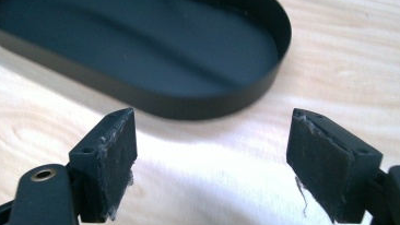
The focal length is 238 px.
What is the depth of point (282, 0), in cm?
25.6
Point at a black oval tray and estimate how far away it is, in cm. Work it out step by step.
Pixel: (126, 44)
Edges: (17, 52), (284, 52)
Size in the image = 284 − 17 = 267 px
Actual size ≈ 22.4 cm
Depth = focal length × actual size ÷ size in the image = 238 × 22.4 ÷ 267 = 20.0 cm
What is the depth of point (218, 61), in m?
0.197
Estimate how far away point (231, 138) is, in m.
0.159
